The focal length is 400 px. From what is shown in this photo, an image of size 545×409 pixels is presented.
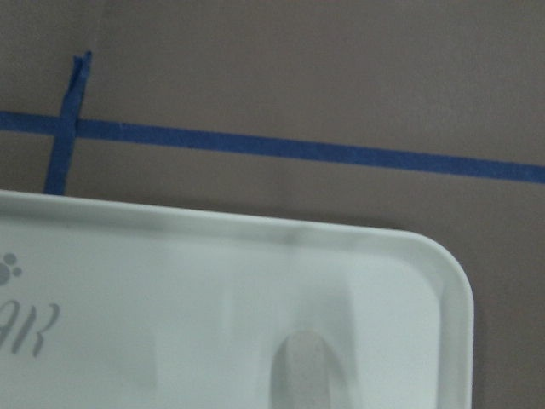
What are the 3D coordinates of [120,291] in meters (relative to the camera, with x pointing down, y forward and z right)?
(0.039, 0.182, -0.070)

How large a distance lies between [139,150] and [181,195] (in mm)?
31

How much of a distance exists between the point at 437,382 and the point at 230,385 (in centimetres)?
9.5

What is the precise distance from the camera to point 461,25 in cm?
21.5

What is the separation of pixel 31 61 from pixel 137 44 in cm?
5.3

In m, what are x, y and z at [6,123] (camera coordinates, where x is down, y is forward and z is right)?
(-0.041, 0.193, -0.130)

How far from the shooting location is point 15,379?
0.173 m

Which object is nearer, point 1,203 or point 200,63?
point 1,203

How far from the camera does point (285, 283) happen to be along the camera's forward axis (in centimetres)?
18.6

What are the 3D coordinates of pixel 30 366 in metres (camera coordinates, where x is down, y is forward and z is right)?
(0.071, 0.174, -0.107)

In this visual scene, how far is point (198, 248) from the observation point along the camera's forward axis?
0.187 meters

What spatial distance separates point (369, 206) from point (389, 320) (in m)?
0.055

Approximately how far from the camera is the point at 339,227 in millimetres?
180

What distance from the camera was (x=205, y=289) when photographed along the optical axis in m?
0.184

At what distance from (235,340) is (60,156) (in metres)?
0.121

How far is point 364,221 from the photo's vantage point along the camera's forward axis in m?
0.195

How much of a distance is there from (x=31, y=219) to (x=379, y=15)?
0.203 metres

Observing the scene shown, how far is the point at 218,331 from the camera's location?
18.1 cm

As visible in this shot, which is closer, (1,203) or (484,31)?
(1,203)

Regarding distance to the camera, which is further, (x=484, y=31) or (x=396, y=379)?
(x=484, y=31)

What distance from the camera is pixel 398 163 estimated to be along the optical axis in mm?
200
